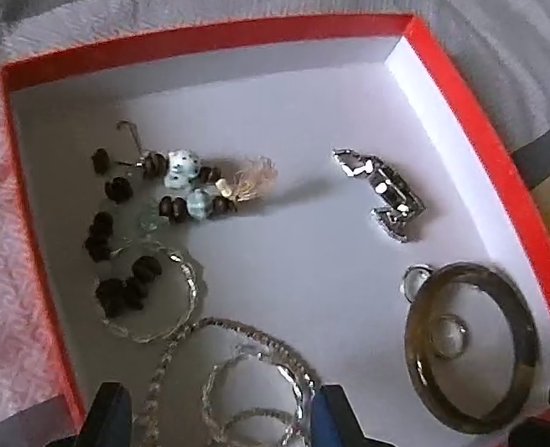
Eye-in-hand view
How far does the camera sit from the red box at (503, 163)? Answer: approximately 0.227m
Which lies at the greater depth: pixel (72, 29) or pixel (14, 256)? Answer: pixel (72, 29)
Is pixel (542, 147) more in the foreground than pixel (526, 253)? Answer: no
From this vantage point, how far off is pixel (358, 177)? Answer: approximately 0.240m
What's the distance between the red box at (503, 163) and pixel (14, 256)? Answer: approximately 0.216m
